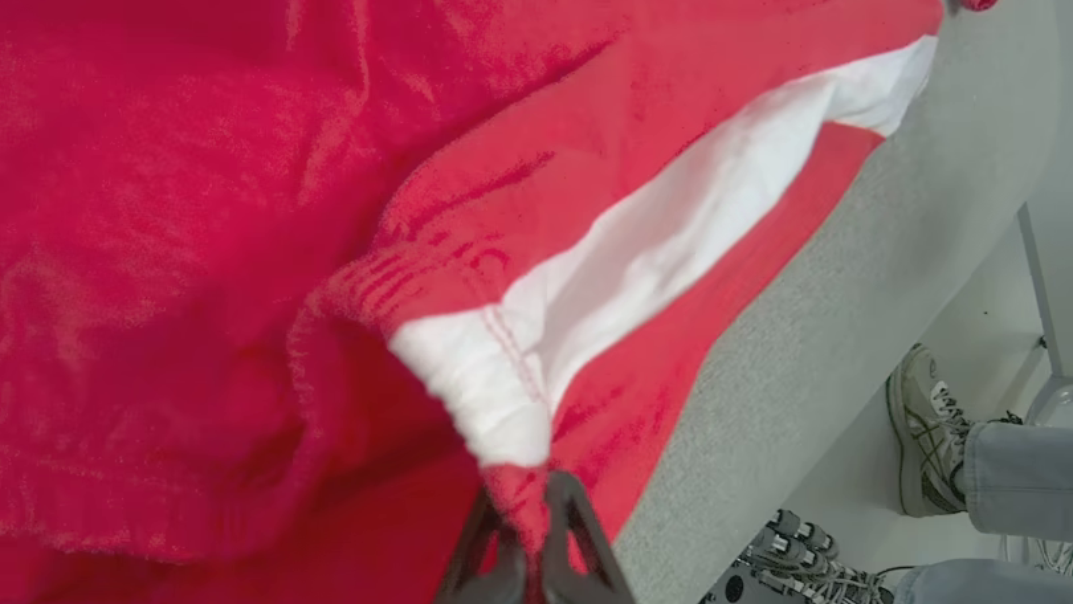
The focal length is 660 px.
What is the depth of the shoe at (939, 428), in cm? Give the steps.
True span ≈ 10.2 cm
Opposite edges: (895, 434), (970, 424)
Apparent span = √((970 − 895)² + (434 − 424)²) = 76 px
Distance = focal length × true span / apparent span = 660 × 10.2 / 76 = 88.6 cm
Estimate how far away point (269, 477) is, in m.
0.14
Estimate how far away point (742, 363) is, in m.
0.25
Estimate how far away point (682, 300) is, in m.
0.20
